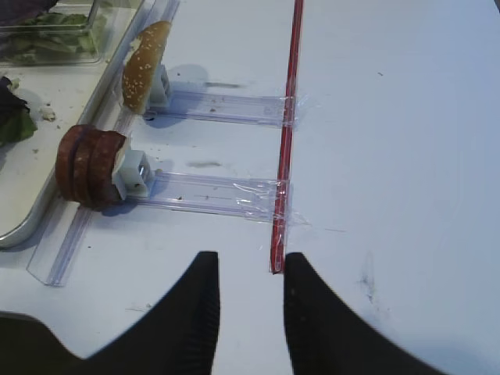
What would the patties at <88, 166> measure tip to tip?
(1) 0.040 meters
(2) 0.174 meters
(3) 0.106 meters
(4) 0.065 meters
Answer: 4
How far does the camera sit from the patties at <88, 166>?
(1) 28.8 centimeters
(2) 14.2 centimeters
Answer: 1
